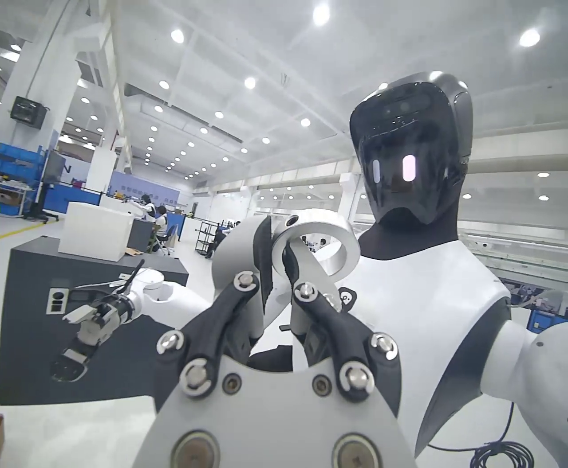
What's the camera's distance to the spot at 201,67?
454 centimeters
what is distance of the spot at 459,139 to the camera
26 centimeters
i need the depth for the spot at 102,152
586 centimeters
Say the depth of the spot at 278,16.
320 centimeters
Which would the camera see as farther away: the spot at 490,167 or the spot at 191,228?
the spot at 191,228
